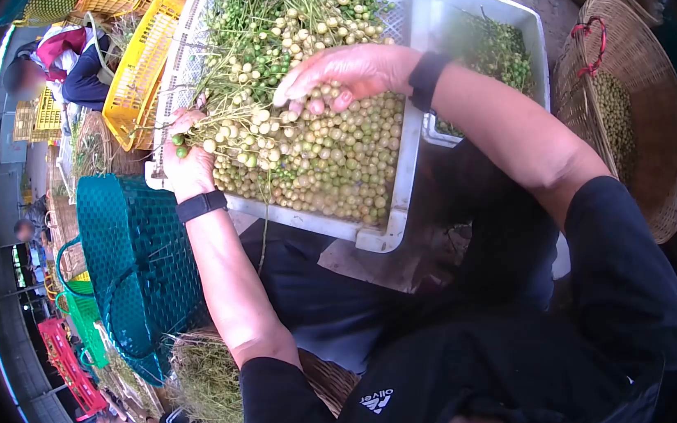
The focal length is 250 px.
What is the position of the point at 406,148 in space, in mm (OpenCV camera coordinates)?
(90, -83, 319)

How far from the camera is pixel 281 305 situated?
13.00 inches

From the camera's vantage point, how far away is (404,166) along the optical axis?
1.067ft

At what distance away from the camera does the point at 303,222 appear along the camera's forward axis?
38.6 cm

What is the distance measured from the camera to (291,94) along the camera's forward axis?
0.836ft

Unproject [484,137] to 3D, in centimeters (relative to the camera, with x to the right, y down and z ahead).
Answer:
(13.6, -6.7, 19.9)

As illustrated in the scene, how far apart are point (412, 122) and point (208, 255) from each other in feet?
1.00

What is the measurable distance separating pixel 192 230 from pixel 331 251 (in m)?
0.52

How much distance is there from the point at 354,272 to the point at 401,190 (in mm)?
459

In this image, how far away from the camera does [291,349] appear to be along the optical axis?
0.910ft

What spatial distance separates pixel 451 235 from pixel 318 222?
442 mm

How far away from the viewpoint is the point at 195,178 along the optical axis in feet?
0.83

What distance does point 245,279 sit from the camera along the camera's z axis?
273mm

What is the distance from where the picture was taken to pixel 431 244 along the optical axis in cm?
67.2

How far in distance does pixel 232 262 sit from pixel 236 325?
0.247ft

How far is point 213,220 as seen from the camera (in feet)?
0.87

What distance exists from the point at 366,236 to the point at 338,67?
0.703 ft

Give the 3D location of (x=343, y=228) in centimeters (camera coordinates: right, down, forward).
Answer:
(0.8, 2.5, 37.0)
